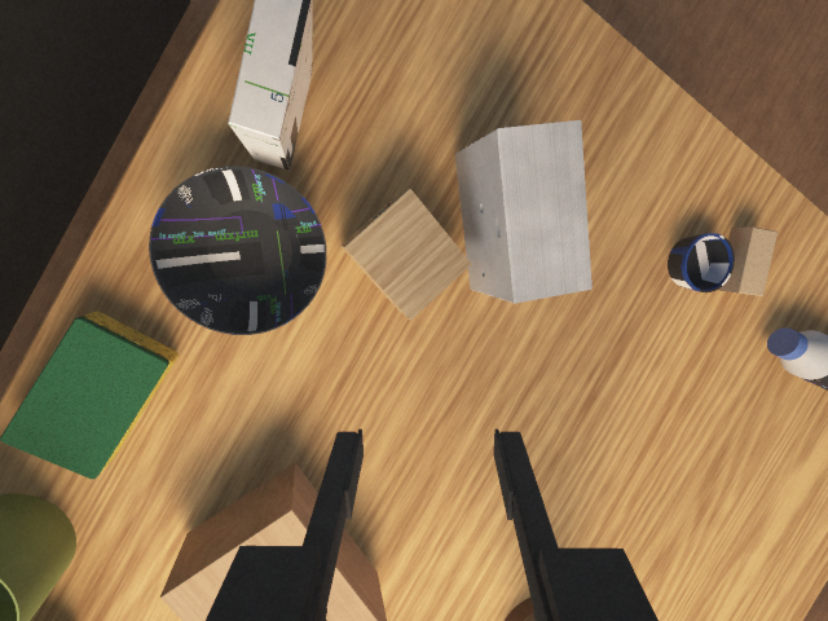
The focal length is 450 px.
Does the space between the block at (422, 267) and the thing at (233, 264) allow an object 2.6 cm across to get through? no
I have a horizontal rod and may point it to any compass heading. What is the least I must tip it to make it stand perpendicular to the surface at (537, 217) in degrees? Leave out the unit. 90
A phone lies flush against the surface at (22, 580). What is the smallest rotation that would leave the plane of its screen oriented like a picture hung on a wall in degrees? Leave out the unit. 0
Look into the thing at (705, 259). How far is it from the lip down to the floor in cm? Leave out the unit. 2.2
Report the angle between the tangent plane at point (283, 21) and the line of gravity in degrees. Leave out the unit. 90
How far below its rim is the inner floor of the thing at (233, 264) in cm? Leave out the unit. 4.5
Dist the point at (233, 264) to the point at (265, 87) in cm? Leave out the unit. 15.5
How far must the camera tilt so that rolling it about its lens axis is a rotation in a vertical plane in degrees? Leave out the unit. 75
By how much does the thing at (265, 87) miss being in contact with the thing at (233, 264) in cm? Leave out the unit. 1.1
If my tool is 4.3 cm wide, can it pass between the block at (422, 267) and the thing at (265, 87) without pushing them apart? yes
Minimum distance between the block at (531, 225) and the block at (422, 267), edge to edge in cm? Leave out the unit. 1.4
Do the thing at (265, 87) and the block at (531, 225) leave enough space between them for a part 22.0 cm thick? no
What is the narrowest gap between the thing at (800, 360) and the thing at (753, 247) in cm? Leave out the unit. 5.0
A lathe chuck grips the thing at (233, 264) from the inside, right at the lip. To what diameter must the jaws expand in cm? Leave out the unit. 11.3
